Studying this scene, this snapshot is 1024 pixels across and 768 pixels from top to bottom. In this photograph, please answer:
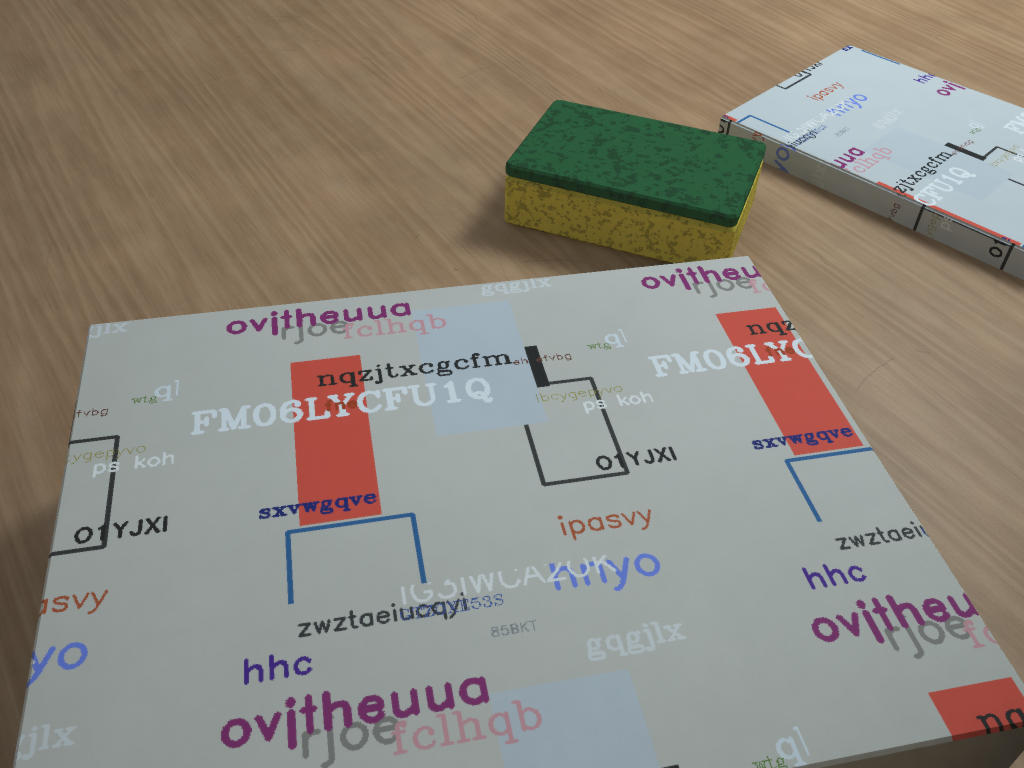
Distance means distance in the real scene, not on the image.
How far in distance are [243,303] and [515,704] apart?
0.783 feet

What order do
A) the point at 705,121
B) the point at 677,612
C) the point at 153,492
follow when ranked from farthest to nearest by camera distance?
1. the point at 705,121
2. the point at 153,492
3. the point at 677,612

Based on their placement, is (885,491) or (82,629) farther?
(885,491)

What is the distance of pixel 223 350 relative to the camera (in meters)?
0.27

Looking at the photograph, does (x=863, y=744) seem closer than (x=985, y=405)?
Yes

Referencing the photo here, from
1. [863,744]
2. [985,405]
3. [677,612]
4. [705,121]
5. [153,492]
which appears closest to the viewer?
[863,744]

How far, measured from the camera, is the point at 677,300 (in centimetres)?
29.5

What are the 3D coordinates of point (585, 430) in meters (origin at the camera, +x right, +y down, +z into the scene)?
(0.019, 0.012, 0.254)

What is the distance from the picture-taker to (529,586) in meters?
0.22

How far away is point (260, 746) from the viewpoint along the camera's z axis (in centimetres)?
18.9

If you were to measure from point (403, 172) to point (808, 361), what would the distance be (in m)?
0.25

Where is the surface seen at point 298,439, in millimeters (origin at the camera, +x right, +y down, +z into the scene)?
(-55, 14, 248)

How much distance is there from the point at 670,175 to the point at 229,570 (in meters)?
0.26

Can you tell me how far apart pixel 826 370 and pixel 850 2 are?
37.1 centimetres

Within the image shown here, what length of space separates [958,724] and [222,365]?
0.660ft

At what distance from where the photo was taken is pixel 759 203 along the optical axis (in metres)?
0.45

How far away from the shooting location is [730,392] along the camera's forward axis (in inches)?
10.46

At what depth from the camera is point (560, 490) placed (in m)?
0.24

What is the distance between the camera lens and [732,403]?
0.26 metres

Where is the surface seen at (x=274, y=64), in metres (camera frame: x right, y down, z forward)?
(-0.134, -0.180, 0.539)

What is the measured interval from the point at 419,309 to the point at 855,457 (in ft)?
0.43

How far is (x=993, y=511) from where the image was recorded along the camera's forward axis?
0.32 metres
